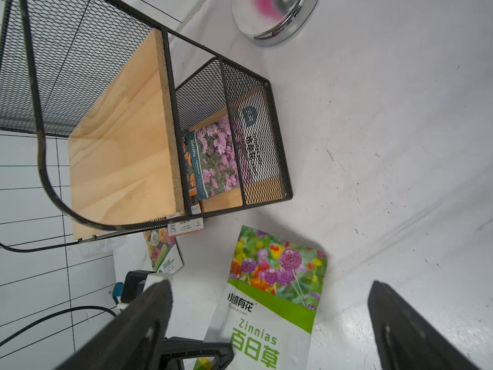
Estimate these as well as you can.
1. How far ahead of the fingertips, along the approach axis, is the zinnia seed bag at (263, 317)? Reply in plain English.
Moving straight along its axis, the tool tip reaches the level of the zinnia seed bag at (263, 317) after 9.3 centimeters.
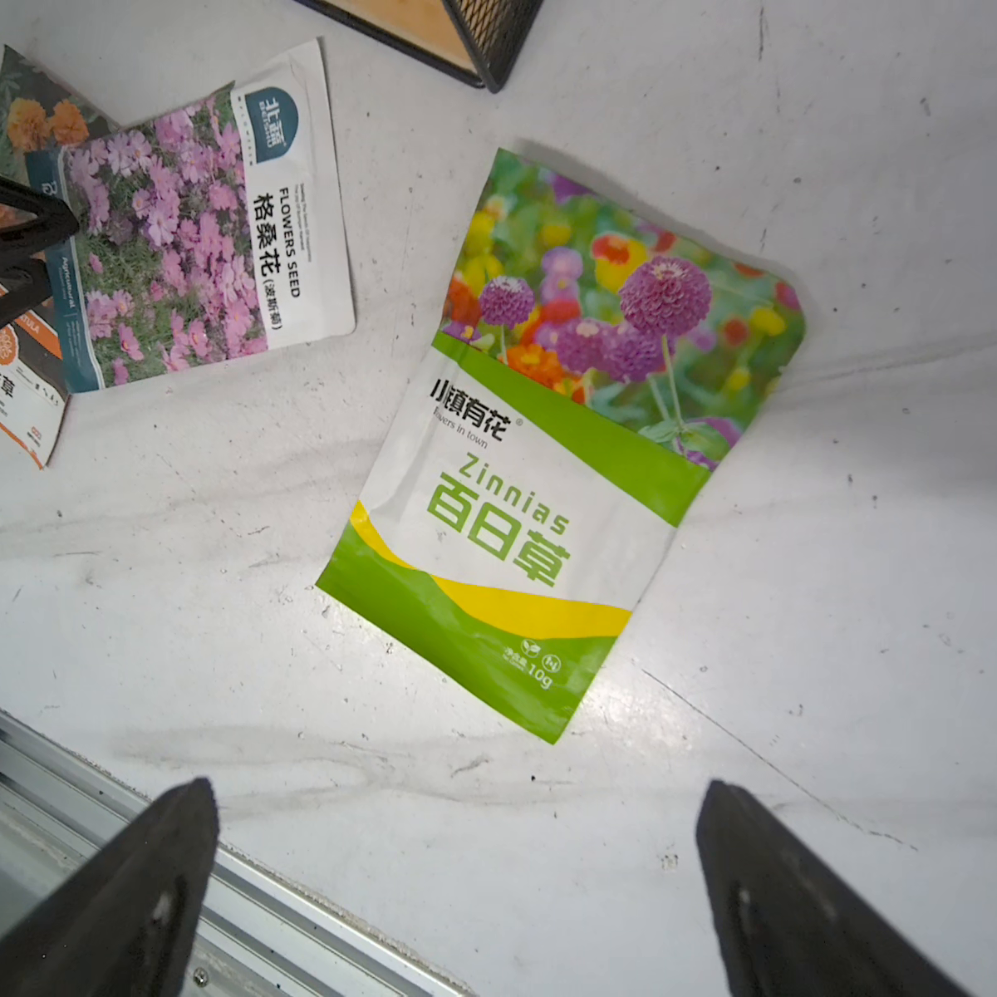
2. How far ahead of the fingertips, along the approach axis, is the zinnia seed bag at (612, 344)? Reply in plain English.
Moving straight along its axis, the tool tip reaches the level of the zinnia seed bag at (612, 344) after 13.6 centimeters.
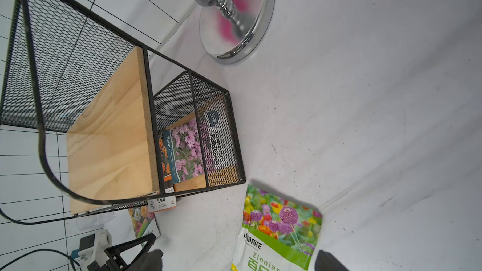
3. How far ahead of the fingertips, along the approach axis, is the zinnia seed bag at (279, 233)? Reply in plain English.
Moving straight along its axis, the tool tip reaches the level of the zinnia seed bag at (279, 233) after 13.2 centimeters.
